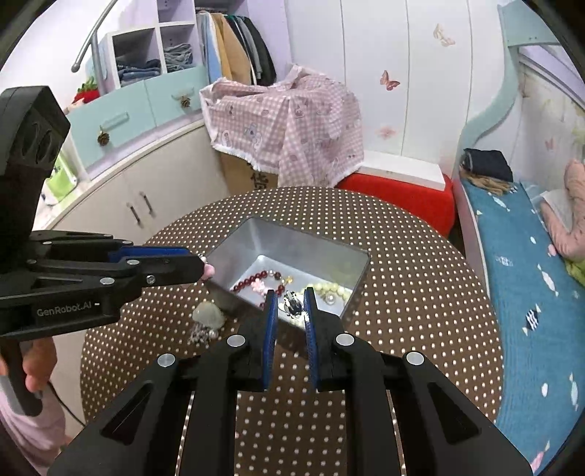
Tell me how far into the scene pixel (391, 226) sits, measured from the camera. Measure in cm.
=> ~32.3 cm
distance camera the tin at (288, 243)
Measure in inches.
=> ~10.0 in
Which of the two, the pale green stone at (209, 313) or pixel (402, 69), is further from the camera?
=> pixel (402, 69)
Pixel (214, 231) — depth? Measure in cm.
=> ~36.1 cm
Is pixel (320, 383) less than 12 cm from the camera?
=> yes
